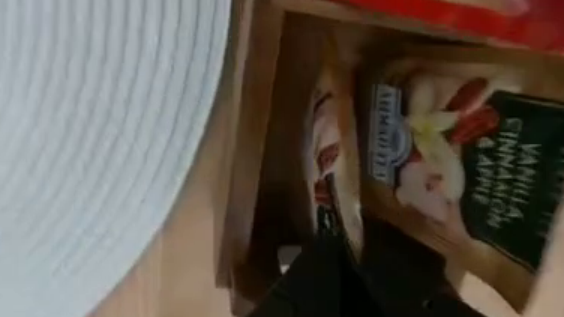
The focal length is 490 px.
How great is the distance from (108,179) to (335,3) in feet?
0.35

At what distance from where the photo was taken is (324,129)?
0.12m

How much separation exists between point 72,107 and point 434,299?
137 mm

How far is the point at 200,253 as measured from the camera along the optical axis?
0.19 metres

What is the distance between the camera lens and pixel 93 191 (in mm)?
174

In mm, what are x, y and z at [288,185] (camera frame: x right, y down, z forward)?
(2, 9, 157)

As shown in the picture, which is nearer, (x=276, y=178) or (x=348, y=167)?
(x=348, y=167)

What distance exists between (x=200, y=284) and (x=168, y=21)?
102mm

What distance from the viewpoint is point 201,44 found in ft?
0.53

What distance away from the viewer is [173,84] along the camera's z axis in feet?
0.55

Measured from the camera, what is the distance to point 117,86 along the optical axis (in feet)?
0.54

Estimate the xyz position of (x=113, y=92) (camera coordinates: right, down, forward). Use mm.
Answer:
(-57, -22, 164)

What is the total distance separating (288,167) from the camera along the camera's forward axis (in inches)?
6.13

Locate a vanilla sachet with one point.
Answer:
[470, 163]

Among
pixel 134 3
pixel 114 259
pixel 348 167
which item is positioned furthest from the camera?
pixel 114 259

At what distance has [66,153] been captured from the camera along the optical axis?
6.65 inches

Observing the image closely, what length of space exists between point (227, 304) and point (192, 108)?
8.4cm

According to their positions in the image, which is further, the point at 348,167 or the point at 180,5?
the point at 180,5
